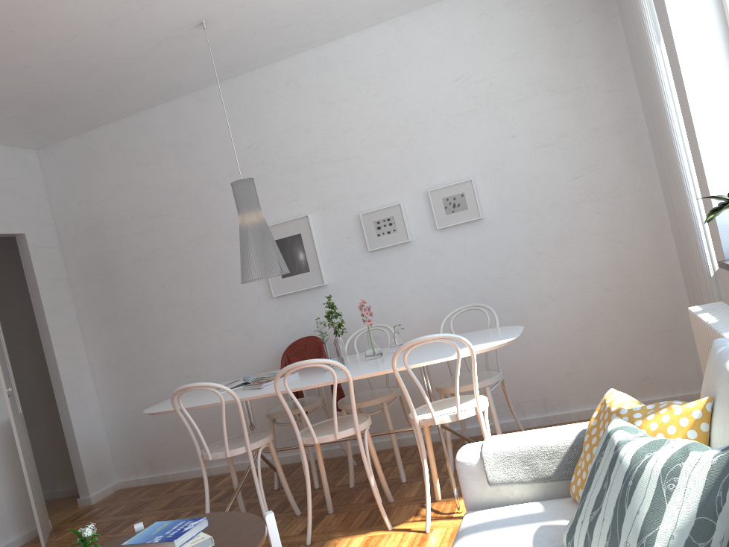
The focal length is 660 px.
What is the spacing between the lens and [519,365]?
4.42 meters

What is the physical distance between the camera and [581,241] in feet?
13.9

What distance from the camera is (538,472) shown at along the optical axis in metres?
2.04

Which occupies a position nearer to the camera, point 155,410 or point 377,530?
point 377,530

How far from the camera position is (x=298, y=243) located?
4.81 m

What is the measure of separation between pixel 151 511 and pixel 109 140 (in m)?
2.87

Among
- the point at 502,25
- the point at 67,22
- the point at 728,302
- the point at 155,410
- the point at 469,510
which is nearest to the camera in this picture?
the point at 469,510

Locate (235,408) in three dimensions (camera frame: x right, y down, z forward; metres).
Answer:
(-1.00, 1.04, 5.12)

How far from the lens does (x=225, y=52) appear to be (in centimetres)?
441

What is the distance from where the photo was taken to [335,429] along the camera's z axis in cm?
328

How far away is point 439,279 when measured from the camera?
4.55m

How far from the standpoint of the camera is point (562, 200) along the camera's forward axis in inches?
168

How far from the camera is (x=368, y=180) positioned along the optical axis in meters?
4.66

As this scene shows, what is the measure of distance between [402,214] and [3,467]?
3.26 metres

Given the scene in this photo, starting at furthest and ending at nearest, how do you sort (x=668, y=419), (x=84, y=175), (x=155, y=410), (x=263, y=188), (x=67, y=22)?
(x=84, y=175), (x=263, y=188), (x=155, y=410), (x=67, y=22), (x=668, y=419)

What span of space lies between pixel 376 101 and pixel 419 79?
33 cm

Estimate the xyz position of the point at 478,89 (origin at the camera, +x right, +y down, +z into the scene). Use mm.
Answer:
(755, -1217, 4377)

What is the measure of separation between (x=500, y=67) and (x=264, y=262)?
202 centimetres

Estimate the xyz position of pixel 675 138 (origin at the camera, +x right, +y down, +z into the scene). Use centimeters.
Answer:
(144, -62, 306)

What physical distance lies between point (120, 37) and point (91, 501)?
3507mm

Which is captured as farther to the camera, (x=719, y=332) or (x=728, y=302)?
(x=728, y=302)

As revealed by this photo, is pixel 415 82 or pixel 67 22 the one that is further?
pixel 415 82

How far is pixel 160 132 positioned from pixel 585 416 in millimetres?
3739
